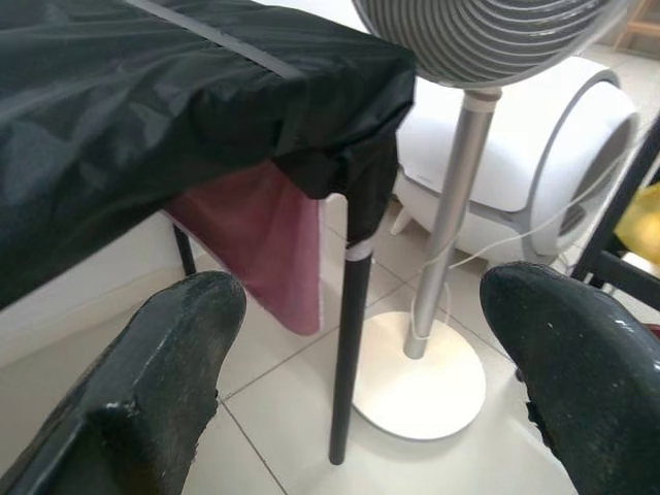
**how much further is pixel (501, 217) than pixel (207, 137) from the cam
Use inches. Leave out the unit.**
24.0

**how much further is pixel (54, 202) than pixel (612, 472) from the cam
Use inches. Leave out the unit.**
5.2

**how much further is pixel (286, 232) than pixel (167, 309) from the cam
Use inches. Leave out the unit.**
13.0

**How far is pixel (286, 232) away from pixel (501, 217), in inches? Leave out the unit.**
23.4

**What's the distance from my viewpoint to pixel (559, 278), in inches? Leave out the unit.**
3.2

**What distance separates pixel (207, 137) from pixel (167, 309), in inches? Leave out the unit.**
7.1

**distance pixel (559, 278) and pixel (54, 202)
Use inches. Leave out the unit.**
8.3

